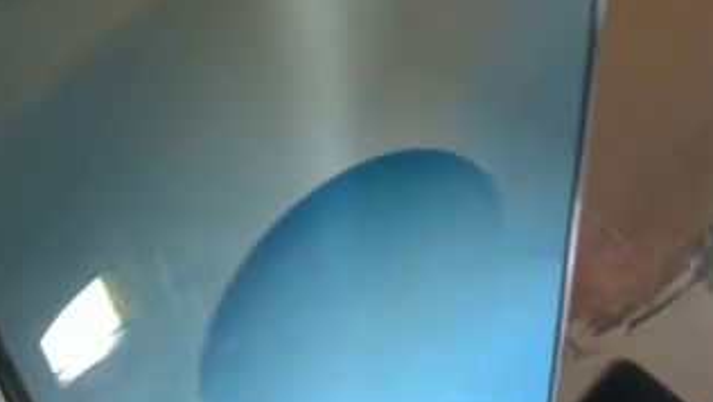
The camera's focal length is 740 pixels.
Measured from the camera, pixel column 644, row 398 is 21.1 centimeters away.
The estimated depth of pixel column 398, row 247 from the camera is 8.5 centimeters.
From where the picture was taken, pixel column 380, row 120 is about 7.4 centimeters away.
The estimated depth of pixel column 150, row 400 from the camera is 7.5 centimeters.
From the lens, pixel column 614, row 342 is about 293.9 centimeters away.
The estimated depth of pixel column 540, row 283 from the camera is 10.4 centimeters.
By my estimate, pixel column 506, row 290 is 10.0 centimeters from the camera.
